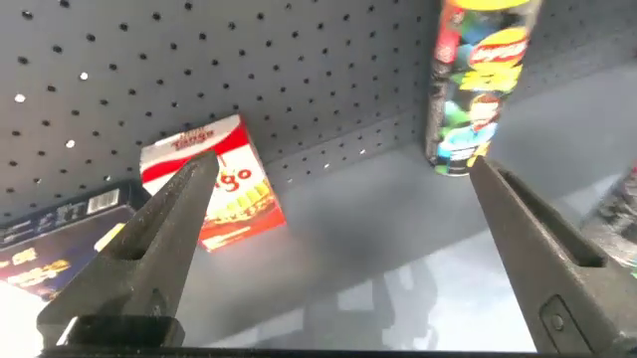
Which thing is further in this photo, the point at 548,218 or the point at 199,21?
the point at 199,21

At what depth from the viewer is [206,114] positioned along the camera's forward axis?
1.028ft

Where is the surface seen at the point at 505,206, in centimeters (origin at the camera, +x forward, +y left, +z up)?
(9.8, -5.6, -0.7)

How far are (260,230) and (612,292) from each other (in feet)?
1.141

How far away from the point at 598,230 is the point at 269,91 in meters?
0.295

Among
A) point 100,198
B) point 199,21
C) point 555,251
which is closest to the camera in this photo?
point 555,251

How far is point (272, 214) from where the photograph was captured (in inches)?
14.77

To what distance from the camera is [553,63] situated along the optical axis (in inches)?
17.68

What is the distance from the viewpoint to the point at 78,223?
31.1 centimetres

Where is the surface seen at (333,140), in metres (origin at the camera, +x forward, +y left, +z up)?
(0.393, -0.018, 0.050)

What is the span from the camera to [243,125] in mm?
307

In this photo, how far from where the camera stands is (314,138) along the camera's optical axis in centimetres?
38.2

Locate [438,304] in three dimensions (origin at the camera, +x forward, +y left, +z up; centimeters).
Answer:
(31.0, -11.4, -11.7)

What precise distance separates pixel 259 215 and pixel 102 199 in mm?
157

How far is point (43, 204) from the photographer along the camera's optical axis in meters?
0.327

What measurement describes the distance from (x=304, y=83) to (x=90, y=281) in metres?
0.284

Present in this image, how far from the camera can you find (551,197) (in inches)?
14.43

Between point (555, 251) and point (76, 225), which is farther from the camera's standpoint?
point (76, 225)

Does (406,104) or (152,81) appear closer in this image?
(152,81)

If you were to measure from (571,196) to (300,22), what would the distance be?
1.138ft

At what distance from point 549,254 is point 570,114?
479 millimetres

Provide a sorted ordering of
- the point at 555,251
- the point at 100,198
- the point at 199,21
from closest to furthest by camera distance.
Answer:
the point at 555,251, the point at 199,21, the point at 100,198

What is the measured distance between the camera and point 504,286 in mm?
312
